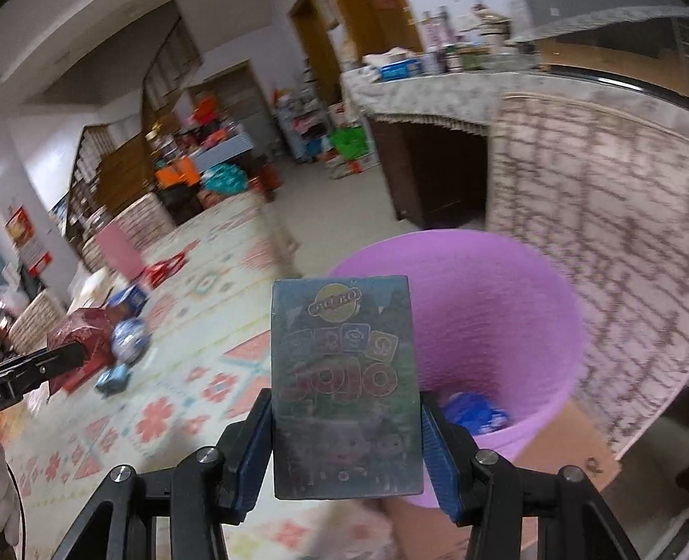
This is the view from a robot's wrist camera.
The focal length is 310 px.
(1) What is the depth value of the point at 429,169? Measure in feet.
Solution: 4.7 ft.
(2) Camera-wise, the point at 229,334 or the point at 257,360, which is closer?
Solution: The point at 257,360.
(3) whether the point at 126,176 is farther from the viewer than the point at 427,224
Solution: Yes.
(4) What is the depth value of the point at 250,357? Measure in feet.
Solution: 0.9 ft.
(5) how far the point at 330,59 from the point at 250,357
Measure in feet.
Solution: 13.0 ft.
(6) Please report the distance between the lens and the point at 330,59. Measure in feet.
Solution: 10.0 ft.
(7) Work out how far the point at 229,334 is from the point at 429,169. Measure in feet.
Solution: 4.6 ft.
